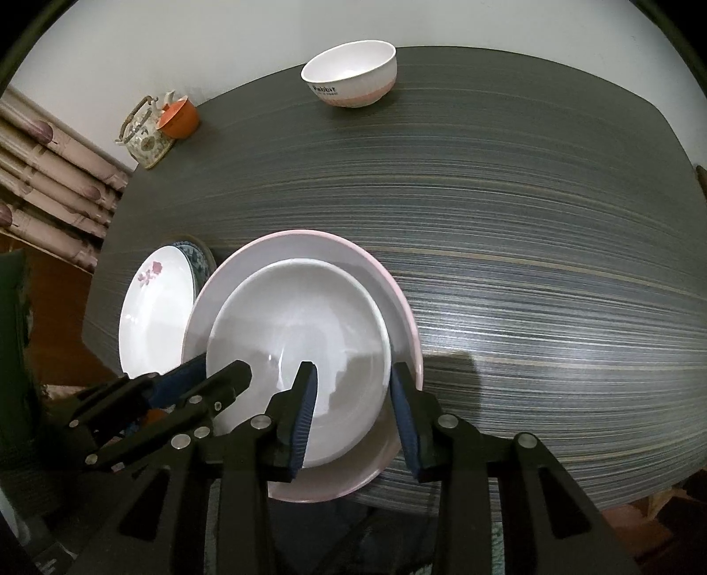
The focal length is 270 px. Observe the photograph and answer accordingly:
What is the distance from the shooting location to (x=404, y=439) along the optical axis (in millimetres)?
83

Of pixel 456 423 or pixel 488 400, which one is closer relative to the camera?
pixel 456 423

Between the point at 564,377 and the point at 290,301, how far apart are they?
8.13 inches

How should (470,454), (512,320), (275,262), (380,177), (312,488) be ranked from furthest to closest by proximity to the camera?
1. (380,177)
2. (512,320)
3. (275,262)
4. (312,488)
5. (470,454)

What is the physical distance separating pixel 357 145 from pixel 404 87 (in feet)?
0.395

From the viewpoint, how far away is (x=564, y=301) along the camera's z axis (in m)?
0.164

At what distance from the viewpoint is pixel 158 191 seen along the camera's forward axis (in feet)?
1.235

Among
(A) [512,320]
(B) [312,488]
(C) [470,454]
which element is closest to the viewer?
(C) [470,454]

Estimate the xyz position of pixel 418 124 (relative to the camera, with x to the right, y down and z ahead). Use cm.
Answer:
(7.0, -18.6, 24.0)

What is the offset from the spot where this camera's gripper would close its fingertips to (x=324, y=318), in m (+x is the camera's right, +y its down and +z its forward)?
(-0.018, -0.025, 0.030)

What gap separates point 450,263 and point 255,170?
25.3cm

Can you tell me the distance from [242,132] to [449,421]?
43.3cm

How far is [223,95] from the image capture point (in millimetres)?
412

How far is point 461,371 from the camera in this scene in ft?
0.588

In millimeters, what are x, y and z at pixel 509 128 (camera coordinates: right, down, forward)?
(166, -180, 208)

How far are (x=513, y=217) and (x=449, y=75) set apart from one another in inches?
9.07

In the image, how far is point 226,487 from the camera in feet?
0.160

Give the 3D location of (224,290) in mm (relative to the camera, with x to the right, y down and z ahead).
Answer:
(-81, -5, 159)

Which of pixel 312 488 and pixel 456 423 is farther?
pixel 312 488

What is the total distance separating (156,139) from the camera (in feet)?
1.255

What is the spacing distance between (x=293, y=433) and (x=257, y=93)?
0.518 meters

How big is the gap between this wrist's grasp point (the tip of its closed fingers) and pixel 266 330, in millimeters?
70

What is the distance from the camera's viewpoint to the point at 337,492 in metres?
0.104

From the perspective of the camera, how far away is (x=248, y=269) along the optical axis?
155 mm

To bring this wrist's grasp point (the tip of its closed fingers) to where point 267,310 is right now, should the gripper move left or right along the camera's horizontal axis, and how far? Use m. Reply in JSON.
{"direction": "left", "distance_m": 0.055}

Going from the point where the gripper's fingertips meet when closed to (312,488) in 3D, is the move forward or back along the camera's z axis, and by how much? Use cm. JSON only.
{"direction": "back", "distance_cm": 1.9}
